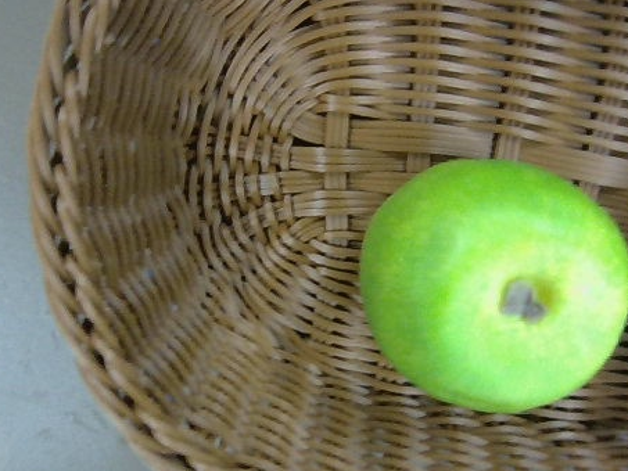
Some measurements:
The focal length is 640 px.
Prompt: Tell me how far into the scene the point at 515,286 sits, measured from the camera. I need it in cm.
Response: 18.0 cm

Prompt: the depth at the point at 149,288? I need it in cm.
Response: 21.6 cm

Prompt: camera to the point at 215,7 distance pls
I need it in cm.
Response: 21.5 cm

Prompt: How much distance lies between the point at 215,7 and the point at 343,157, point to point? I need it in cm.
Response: 6.8 cm

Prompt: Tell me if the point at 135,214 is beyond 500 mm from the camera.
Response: nope

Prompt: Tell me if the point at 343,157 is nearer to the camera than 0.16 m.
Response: nope

